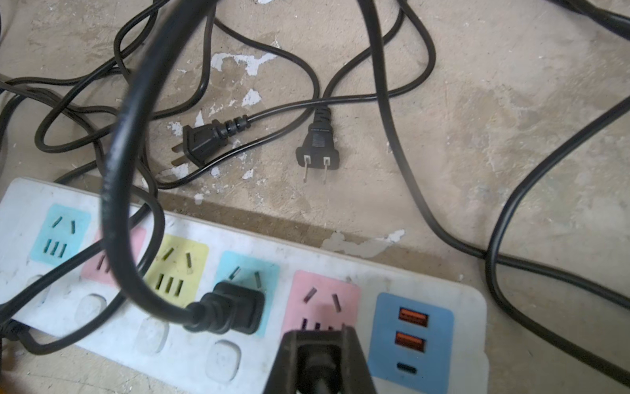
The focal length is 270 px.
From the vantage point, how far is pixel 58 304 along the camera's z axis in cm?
15.3

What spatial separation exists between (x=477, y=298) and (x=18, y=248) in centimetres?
26.5

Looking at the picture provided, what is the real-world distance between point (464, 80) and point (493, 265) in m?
0.115

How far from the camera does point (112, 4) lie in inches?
10.31

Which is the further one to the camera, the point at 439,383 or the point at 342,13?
the point at 342,13

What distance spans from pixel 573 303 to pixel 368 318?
11.1 centimetres

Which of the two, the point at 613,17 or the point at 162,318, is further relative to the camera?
the point at 613,17

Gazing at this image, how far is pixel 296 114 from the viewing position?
196 mm

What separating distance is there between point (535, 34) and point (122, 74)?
32.8 cm

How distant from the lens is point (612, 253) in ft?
0.474

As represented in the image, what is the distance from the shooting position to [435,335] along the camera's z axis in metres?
0.121

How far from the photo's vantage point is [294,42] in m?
0.213

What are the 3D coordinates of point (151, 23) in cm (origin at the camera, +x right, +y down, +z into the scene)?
(-14.8, -14.6, 23.6)

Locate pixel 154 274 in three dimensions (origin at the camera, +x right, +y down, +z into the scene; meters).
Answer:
(-0.090, 0.040, 0.148)

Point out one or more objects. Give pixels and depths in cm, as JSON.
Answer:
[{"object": "black plug", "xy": [318, 358], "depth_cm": 8.3}, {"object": "white power strip", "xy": [7, 253], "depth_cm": 16.6}]

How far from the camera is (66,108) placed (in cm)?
22.9

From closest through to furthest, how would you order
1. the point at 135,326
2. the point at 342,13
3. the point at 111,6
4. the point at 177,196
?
the point at 135,326, the point at 177,196, the point at 342,13, the point at 111,6

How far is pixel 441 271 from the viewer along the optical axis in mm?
155
